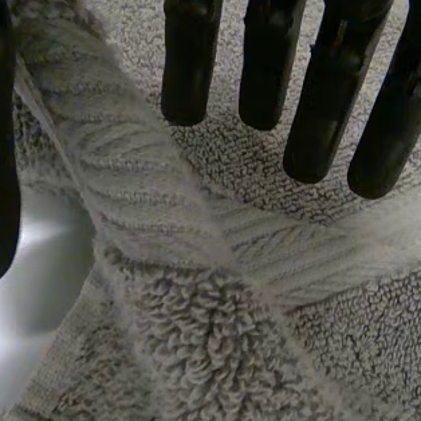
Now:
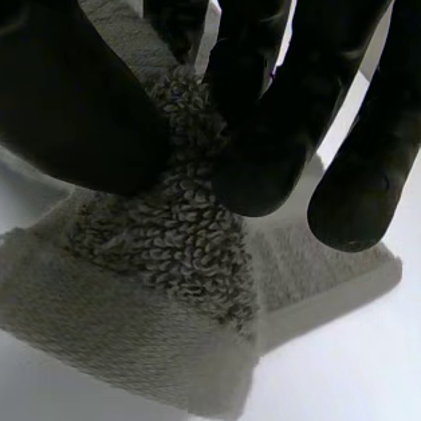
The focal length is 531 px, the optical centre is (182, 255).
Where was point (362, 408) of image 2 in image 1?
out of view
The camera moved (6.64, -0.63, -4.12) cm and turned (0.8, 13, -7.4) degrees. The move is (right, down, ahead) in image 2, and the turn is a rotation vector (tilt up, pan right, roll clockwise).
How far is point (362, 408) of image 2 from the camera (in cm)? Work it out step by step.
Same point in image 1: out of view, so can't triangulate
Depth by eye ≈ 29.7 cm
